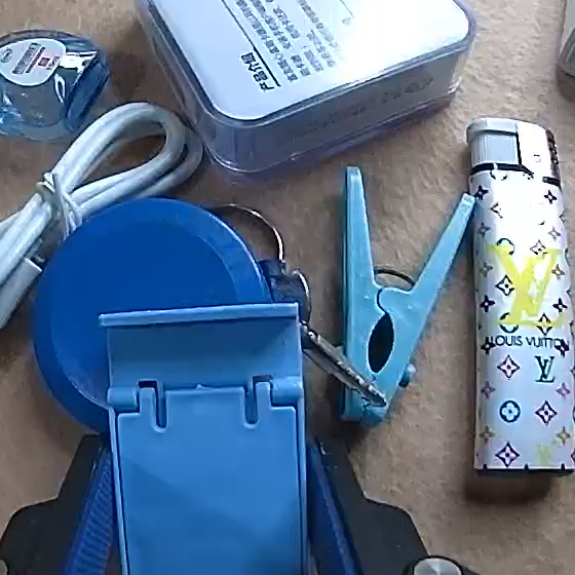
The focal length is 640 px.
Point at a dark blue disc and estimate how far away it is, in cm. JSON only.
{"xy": [144, 265], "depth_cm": 12.6}
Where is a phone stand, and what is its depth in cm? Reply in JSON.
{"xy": [205, 501], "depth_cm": 11.2}
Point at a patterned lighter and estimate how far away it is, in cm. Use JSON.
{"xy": [525, 317], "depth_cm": 12.1}
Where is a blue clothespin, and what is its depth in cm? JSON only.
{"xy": [380, 296], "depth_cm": 12.4}
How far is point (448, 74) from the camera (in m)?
0.136
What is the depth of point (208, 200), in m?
0.148
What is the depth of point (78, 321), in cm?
12.5
